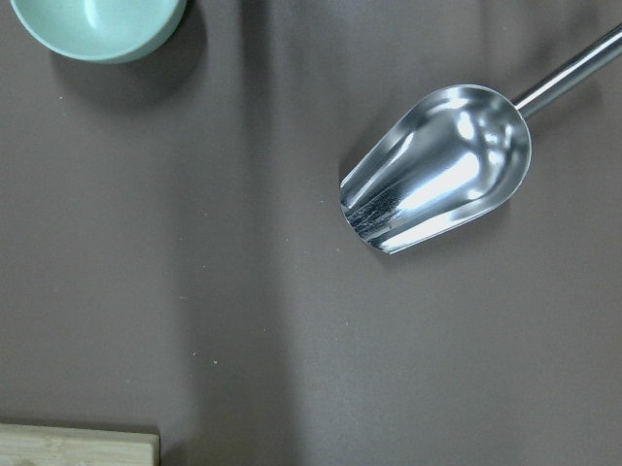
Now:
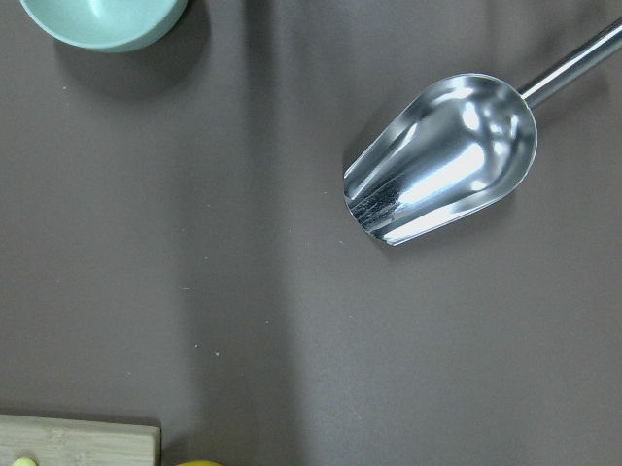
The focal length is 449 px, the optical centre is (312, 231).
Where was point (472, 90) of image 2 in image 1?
[467, 101]
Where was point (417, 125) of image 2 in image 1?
[414, 134]
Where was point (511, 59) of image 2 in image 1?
[506, 68]
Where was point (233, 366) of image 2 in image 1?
[231, 374]
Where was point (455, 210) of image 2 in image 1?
[451, 218]
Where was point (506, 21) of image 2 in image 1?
[501, 31]
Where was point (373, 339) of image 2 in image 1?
[370, 346]
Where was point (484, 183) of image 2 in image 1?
[479, 192]
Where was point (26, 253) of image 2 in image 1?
[23, 263]
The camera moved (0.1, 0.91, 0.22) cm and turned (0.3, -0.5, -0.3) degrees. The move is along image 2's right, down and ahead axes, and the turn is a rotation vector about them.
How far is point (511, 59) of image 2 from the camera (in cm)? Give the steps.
Match in image 1: (506, 68)
Lens distortion: small
Corrected for the turn = (506, 68) rotated by (-0.3, 0.5, 0.3) degrees = (511, 71)
Parallax in y = 71 − 59 = 12 px
Pixels from centre = 71 − 231 = -160 px
Depth = (focal length × move down − pixels from centre × move ahead) / parallax = (449 × 0.91 − (-160) × 0.22) / 12 = (408.59 − (-35.2)) / 12 = 443.79 / 12 = 37.0 cm
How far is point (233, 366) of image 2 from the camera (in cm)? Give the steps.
Match in image 1: (231, 374)
Lens distortion: small
Corrected for the turn = (231, 374) rotated by (-0.3, 0.5, 0.3) degrees = (234, 376)
Parallax in y = 376 − 366 = 10 px
Pixels from centre = 376 − 231 = 145 px
Depth = (focal length × move down − pixels from centre × move ahead) / parallax = (449 × 0.91 − 145 × 0.22) / 10 = (408.59 − 31.9) / 10 = 376.69 / 10 = 37.7 cm
